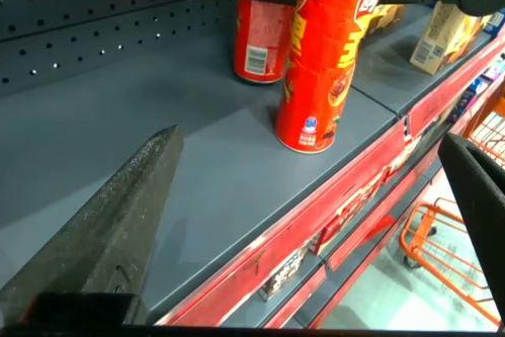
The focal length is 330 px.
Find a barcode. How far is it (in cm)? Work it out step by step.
Location: (256, 53)
Opposite edges: (254, 73), (257, 47)
Size in pixels = sqrt((257 - 254)**2 + (73 - 47)**2) = 26 px
Actual size ~ 3.0 cm
Depth = focal length * actual size / size in pixels = 330 * 3.0 / 26 = 38.1 cm
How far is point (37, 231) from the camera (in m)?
0.241
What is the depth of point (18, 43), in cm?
31.7
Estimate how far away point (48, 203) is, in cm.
25.7
